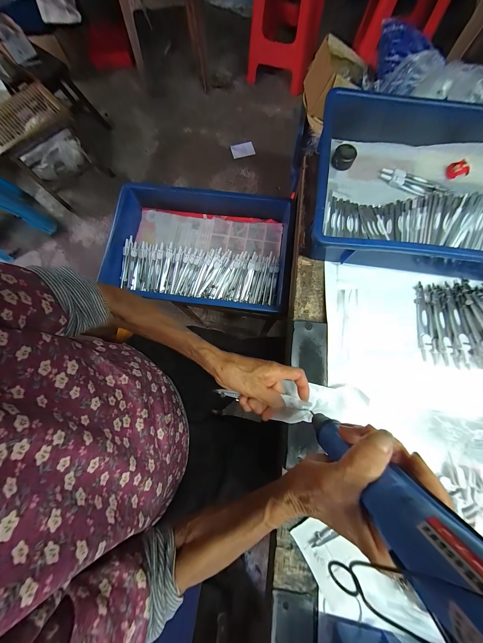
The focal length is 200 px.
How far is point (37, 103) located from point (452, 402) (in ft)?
7.077

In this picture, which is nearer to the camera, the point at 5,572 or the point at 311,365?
the point at 5,572

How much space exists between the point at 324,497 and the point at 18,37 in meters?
2.465

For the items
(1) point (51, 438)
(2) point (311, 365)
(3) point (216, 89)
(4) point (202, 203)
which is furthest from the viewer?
(3) point (216, 89)

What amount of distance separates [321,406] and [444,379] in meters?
0.195

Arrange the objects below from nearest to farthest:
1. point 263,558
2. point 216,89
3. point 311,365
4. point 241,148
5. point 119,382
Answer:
1. point 119,382
2. point 311,365
3. point 263,558
4. point 241,148
5. point 216,89

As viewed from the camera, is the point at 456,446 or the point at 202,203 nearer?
the point at 456,446

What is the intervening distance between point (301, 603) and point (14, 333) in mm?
446

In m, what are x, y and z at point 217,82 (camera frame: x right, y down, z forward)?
(-0.198, -2.009, 1.712)

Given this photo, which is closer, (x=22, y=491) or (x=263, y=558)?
(x=22, y=491)

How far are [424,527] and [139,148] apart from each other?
1985mm

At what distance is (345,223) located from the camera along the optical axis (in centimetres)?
35.0

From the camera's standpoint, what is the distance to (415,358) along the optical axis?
316mm

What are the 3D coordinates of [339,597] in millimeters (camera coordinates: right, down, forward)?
(120, 339, 250)

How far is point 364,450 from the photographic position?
14.4cm

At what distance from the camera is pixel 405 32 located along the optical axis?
1.137 feet

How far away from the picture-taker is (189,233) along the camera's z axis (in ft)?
1.833

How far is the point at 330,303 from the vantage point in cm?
33.5

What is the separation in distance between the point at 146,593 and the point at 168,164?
6.056ft

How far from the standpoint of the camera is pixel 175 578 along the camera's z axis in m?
0.206

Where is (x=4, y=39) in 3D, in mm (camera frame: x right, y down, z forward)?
(-1381, -1643, 1186)

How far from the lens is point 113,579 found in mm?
186

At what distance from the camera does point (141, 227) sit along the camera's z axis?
1.907 ft
